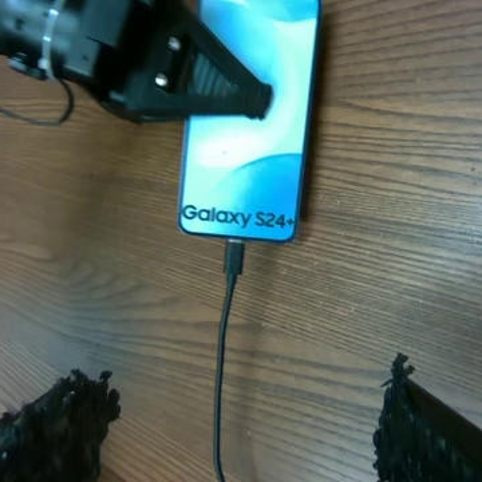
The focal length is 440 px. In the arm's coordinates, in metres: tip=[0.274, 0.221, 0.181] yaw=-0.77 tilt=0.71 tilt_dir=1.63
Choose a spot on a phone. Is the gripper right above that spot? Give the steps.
Phone: at (244, 153)
Where the gripper would land: (423, 305)
Gap right in the picture ≈ -0.098 m
Gap up in the picture ≈ 0.093 m
Picture right, in the arm's axes = (cos(yaw), sin(yaw)) = (cos(-0.77), sin(-0.77)) = (0.718, -0.696)
Picture up, in the arm's axes = (-sin(yaw), cos(yaw)) = (0.696, 0.718)
Move = gap right × picture right + gap up × picture up = -0.098 × (0.718, -0.696) + 0.093 × (0.696, 0.718) = (-0.006, 0.135) m
Target = tip + move = (0.274, 0.221) + (-0.006, 0.135) = (0.268, 0.356) m
Distance to move = √((-0.006)² + 0.135²) = 0.135 m
Lined up (within 0.02 m)? 0.135 ≥ 0.02, so no
